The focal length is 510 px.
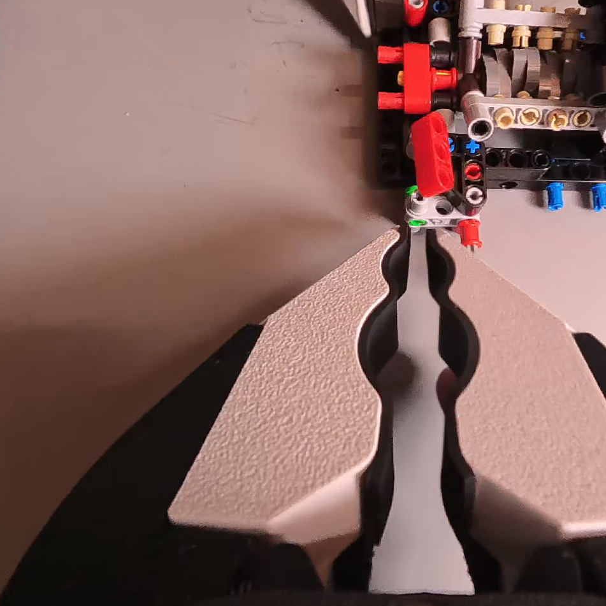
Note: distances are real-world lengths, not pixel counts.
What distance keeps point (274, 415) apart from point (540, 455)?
0.130 feet

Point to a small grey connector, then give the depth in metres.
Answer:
(431, 211), 0.149 metres

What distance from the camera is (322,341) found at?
0.094 metres

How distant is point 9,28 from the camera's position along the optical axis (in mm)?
206

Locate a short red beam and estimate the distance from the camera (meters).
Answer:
[431, 155], 0.133 meters

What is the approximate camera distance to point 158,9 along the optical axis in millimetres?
199

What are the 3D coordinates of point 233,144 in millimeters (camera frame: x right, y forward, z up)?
(-21, 185, 55)

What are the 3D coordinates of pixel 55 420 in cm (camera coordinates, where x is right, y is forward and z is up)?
(-6.9, 17.7, -3.4)

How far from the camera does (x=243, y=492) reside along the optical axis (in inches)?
2.83

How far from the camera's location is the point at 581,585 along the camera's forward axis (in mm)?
54

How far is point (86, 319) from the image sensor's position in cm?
18.2

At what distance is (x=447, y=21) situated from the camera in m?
0.150

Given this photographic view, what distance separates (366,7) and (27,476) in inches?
7.05

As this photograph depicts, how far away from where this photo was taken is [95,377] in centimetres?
17.8

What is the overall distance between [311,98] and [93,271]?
92mm
